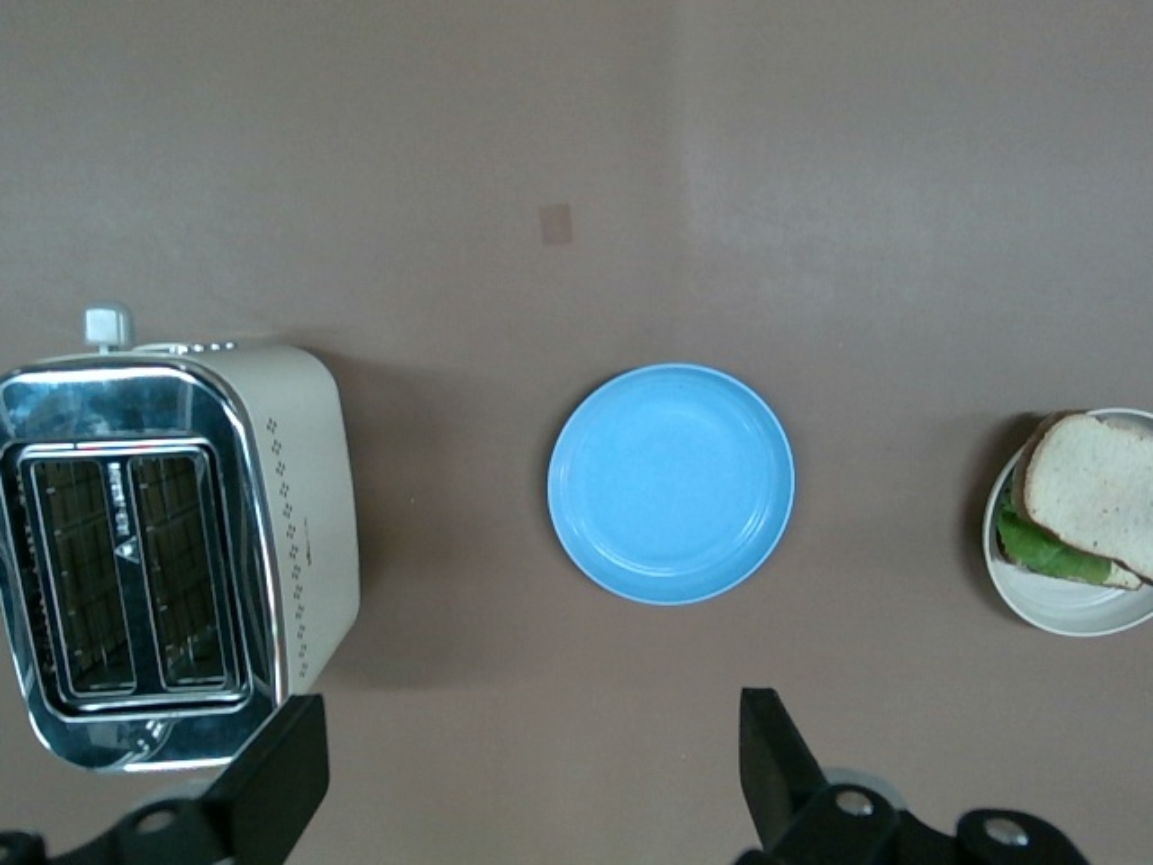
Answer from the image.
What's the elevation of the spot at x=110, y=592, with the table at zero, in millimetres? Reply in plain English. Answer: It's 169 mm up.
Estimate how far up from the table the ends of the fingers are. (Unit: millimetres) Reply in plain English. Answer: The drop is 413 mm.
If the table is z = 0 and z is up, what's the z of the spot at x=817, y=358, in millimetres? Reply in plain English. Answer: Its height is 0 mm.
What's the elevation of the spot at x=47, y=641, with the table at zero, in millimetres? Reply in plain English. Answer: It's 183 mm up.
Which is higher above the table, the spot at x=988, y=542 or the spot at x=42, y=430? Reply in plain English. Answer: The spot at x=42, y=430 is higher.
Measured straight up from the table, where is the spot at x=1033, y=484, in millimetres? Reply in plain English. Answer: It's 44 mm up.
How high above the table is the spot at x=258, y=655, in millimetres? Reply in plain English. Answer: It's 178 mm up.
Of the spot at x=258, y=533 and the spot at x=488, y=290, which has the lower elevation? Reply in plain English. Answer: It's the spot at x=488, y=290.
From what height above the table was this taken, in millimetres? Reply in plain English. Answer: The camera is at 564 mm.
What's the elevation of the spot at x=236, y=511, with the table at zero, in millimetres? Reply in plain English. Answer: Its height is 180 mm.
